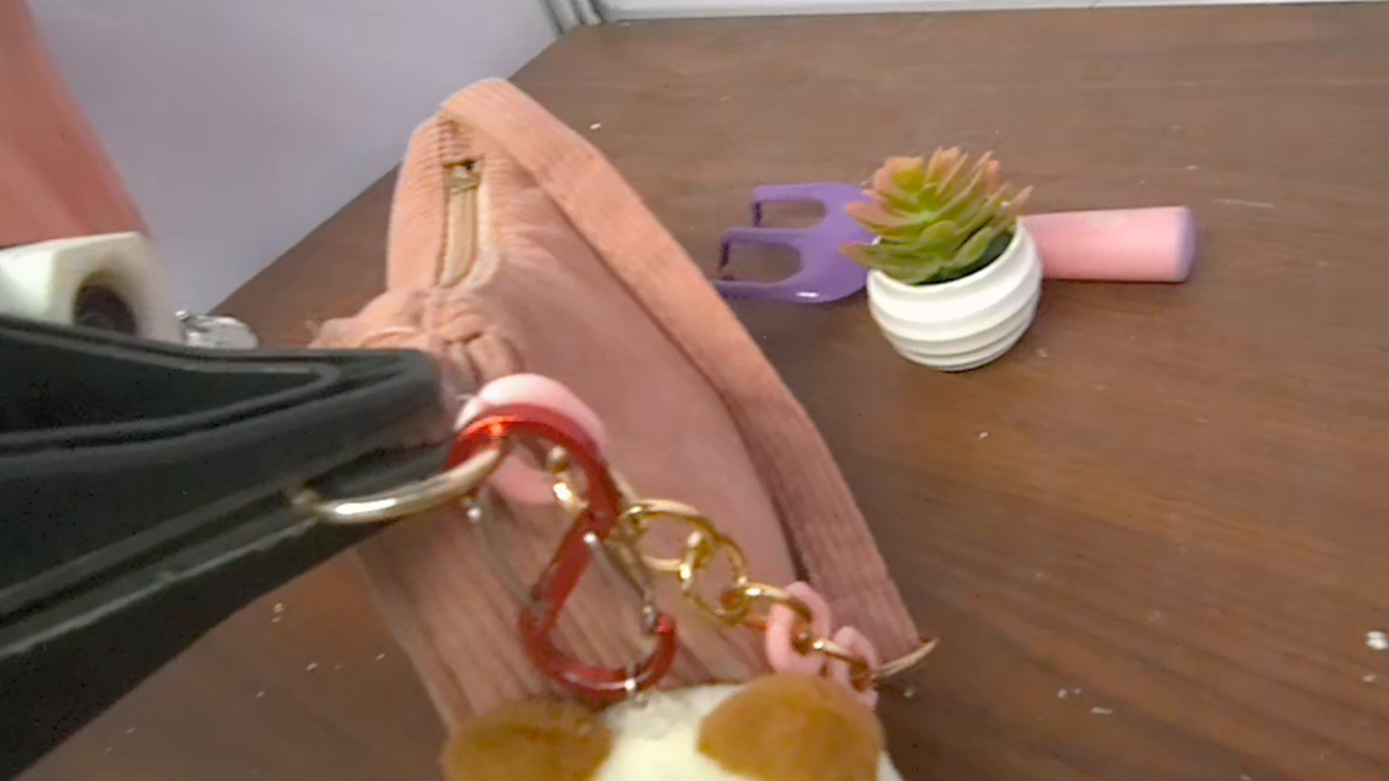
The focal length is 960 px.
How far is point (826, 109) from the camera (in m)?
0.588
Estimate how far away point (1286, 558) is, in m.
0.285
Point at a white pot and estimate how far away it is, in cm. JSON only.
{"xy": [950, 323], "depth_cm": 35.4}
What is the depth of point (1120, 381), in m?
0.356
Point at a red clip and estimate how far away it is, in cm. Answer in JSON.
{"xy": [597, 681], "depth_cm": 15.7}
